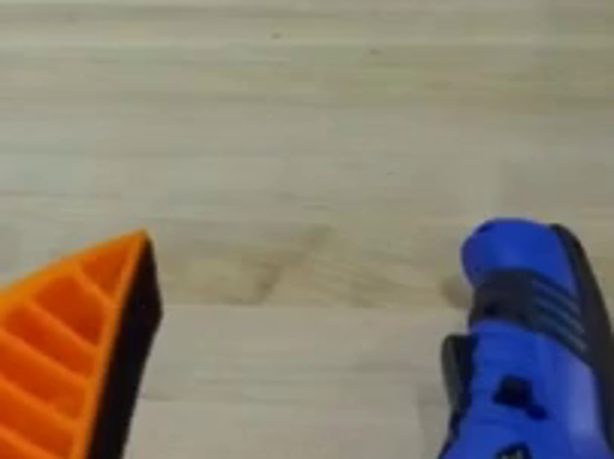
Report the depth value at the spot at pixel <597, 309>. Report lengths in m. Leave out the unit.
=> 0.354
Can you tell me whether the spot at pixel <107, 128> or the spot at pixel <524, 303> is closer to the camera?
=> spot at pixel <524, 303>
How far into the scene is the spot at pixel <319, 43>, counting from the camera? Report lengths in m. Leave out the unit.
=> 0.549
